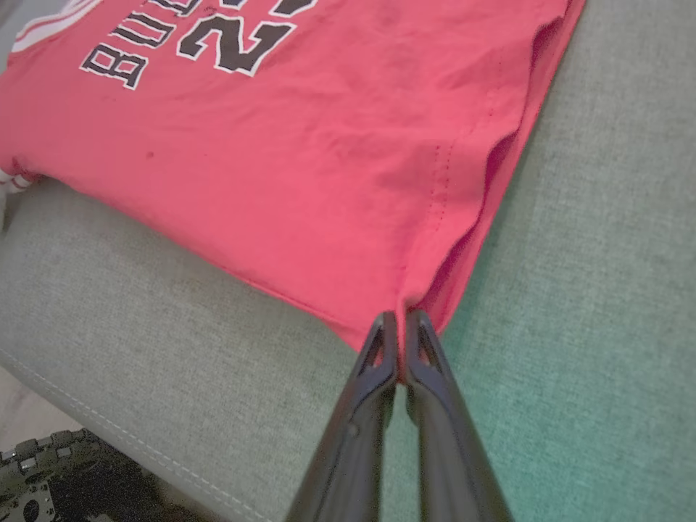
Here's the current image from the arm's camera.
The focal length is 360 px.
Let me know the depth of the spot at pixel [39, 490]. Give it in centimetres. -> 40 centimetres.
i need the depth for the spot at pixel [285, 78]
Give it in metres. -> 0.20 metres.
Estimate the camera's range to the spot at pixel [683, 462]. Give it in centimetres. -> 11 centimetres.
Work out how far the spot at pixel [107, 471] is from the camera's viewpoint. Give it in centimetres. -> 46 centimetres.
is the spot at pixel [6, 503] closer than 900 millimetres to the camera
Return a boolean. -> True
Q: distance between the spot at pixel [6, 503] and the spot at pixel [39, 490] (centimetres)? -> 5 centimetres.
